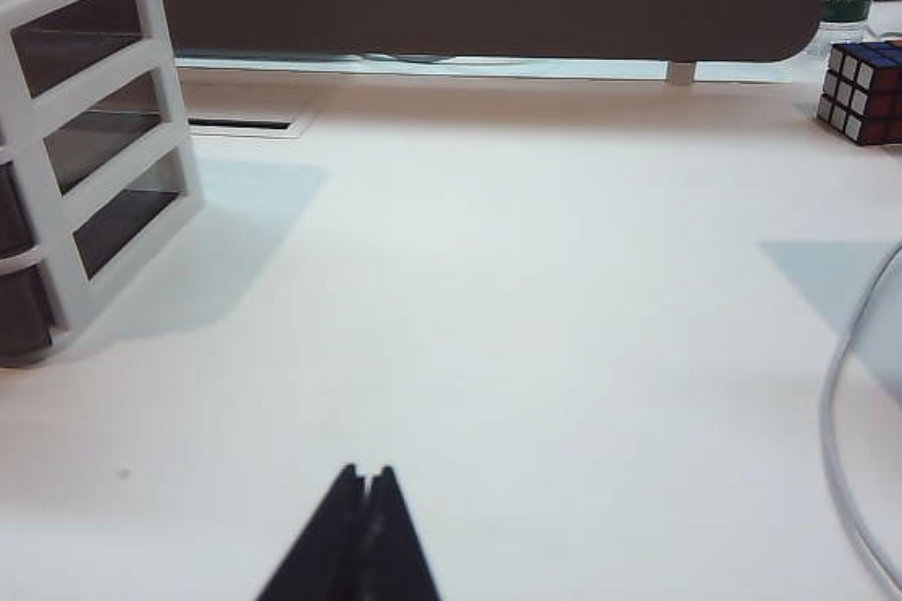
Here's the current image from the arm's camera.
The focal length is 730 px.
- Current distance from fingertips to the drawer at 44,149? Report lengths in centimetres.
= 29.1
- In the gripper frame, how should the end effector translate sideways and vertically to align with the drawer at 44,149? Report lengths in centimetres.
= 17.0 left / 6.6 down
